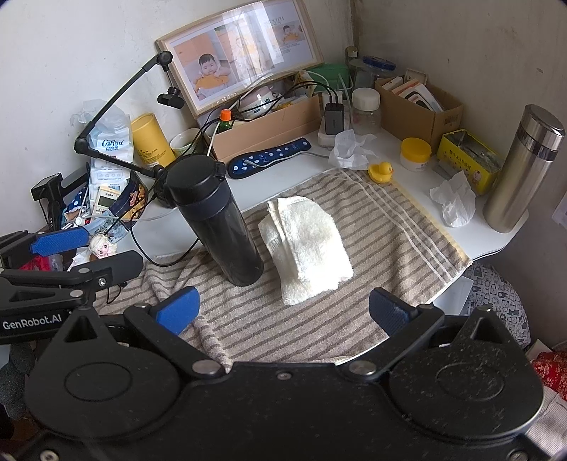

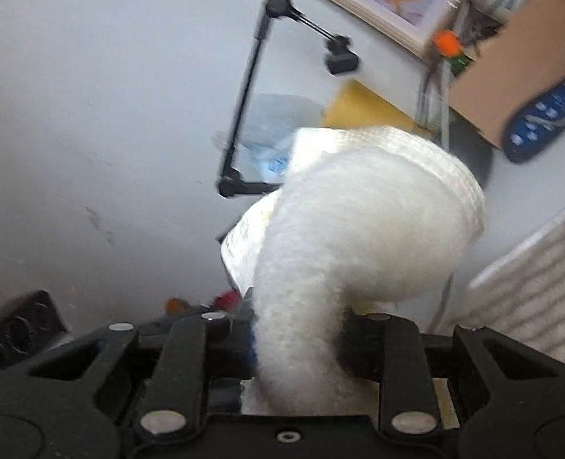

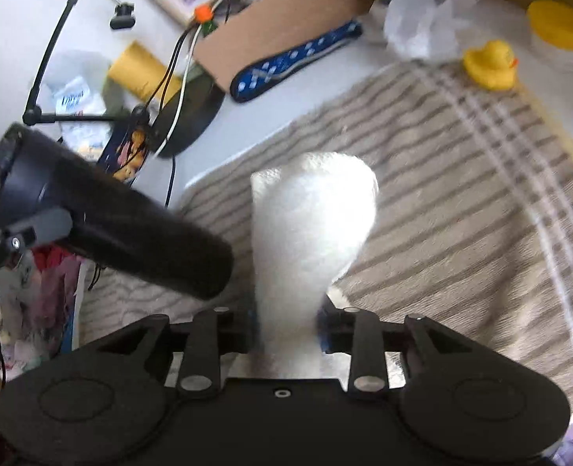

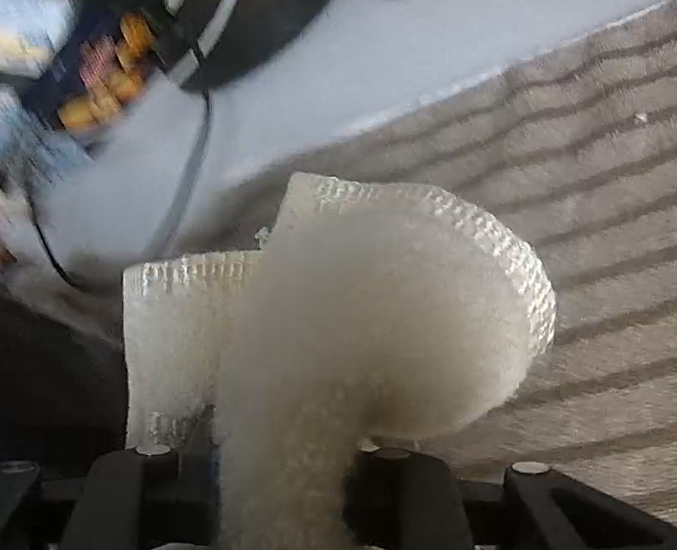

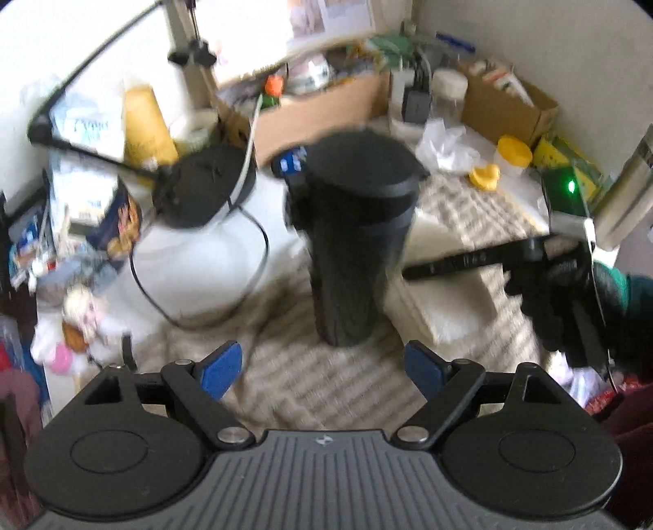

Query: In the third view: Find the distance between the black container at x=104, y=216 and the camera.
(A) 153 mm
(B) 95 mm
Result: A
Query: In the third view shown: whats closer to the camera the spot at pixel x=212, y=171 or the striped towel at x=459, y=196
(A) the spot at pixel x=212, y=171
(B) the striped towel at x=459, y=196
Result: B
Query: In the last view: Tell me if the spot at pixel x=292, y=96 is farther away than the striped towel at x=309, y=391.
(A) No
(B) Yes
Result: B
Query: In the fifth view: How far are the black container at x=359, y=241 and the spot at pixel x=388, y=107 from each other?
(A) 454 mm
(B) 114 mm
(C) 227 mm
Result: A
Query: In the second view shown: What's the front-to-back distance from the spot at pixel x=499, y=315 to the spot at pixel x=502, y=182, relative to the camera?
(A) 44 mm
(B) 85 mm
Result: B
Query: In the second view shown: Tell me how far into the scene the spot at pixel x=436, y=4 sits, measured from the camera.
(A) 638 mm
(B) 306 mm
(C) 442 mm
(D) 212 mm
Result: C
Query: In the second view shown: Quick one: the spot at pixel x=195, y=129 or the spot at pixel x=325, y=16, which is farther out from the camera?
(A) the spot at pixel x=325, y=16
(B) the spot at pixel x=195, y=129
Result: B
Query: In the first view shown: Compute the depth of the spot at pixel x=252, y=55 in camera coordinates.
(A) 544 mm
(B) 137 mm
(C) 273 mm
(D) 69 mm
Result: A
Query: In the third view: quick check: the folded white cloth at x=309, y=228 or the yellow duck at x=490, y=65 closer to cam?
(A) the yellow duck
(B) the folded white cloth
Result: B
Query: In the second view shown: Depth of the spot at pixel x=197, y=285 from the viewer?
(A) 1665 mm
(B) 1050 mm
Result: B
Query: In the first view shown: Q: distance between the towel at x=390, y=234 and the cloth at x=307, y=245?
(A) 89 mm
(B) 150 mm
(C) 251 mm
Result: B
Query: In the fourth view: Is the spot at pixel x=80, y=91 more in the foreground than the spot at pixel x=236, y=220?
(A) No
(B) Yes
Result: A
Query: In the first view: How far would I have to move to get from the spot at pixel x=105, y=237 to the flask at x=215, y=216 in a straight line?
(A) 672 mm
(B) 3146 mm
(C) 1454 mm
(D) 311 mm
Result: D
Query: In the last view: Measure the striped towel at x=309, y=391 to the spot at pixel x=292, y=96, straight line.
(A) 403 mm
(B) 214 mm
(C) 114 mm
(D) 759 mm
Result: A
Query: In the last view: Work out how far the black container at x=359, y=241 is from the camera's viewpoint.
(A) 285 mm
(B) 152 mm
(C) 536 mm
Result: B
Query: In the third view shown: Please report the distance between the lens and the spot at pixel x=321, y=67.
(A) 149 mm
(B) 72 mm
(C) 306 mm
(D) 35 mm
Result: C
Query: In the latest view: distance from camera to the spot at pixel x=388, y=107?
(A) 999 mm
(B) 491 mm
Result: B
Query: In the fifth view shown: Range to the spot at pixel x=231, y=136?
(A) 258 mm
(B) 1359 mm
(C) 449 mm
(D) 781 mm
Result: C
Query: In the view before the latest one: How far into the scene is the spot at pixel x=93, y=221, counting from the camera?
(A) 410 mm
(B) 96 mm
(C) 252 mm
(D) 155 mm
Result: A
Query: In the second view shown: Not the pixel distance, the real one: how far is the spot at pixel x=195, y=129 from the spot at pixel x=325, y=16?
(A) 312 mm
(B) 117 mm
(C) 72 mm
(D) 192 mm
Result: A
